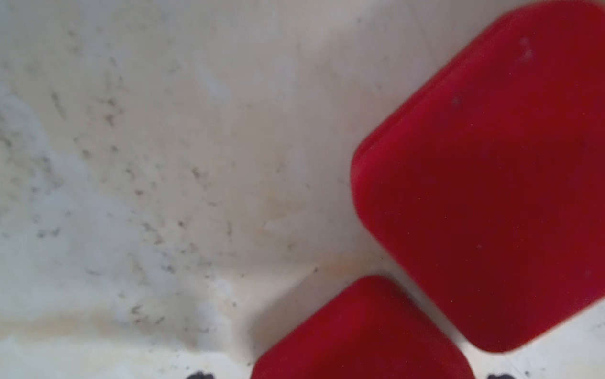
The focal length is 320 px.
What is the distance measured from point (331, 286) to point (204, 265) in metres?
0.04

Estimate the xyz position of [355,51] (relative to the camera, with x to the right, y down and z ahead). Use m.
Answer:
(0.012, -0.028, 0.070)

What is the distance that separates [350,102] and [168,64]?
0.134ft

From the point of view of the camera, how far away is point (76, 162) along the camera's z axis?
0.281 ft

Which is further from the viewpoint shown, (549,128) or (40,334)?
(40,334)

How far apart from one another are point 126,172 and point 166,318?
0.04 meters

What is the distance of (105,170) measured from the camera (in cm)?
8.6

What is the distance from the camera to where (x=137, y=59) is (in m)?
0.07

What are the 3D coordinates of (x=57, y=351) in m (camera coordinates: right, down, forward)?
(-0.078, 0.049, 0.111)

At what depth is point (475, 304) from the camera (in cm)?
6.7

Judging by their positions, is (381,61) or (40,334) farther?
(40,334)

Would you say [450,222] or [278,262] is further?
[278,262]

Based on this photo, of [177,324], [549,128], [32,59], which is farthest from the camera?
[177,324]

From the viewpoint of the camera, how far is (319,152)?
7.9 cm

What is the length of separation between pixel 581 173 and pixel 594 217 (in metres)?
0.01

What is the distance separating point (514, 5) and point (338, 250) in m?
0.07

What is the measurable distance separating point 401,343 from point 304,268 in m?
0.03

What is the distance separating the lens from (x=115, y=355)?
110mm

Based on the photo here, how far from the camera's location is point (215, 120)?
0.258 ft

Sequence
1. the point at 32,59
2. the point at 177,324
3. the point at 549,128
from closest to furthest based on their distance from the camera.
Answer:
the point at 549,128
the point at 32,59
the point at 177,324

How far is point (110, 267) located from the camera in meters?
0.10

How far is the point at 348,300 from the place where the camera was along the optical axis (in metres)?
0.09

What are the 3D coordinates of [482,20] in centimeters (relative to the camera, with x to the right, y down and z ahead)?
(3.9, -3.4, 6.6)
